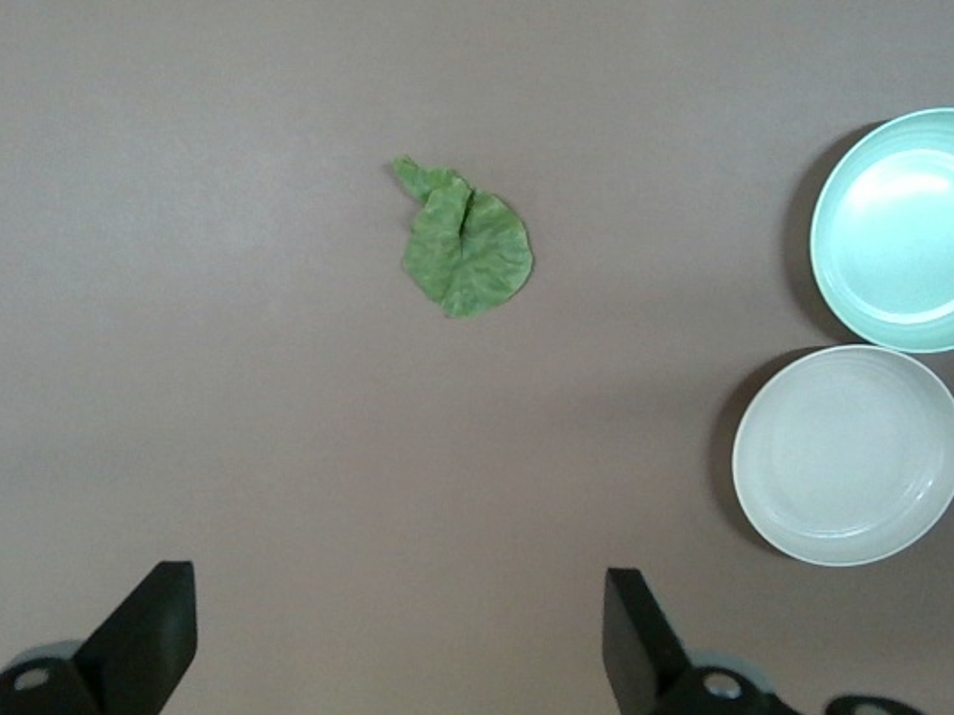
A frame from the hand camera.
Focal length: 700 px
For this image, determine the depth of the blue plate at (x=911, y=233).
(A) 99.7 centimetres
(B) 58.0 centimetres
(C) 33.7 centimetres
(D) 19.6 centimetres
(B)
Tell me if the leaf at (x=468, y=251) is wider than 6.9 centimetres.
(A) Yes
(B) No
(A)
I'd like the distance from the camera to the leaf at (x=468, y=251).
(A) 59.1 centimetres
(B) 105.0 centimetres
(A)
